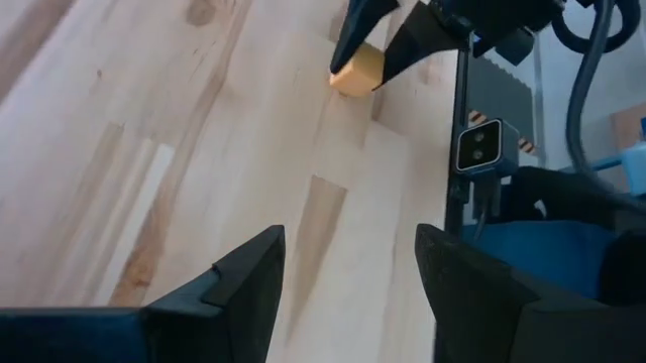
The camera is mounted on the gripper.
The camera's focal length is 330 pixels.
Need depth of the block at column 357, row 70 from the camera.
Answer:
Estimated at 24.4 centimeters.
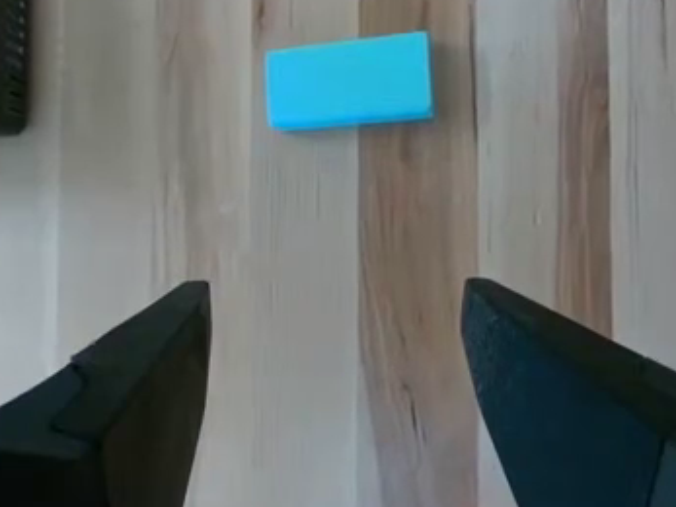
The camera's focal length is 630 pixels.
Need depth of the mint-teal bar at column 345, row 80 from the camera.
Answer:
Estimated at 23.0 centimeters.
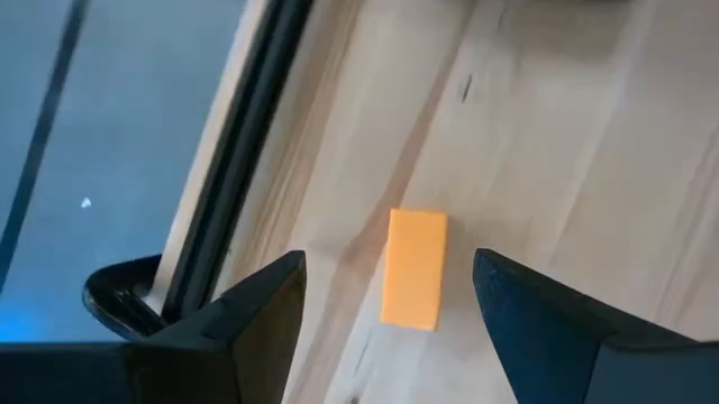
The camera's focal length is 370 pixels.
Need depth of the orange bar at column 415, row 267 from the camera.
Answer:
Estimated at 18.5 centimeters.
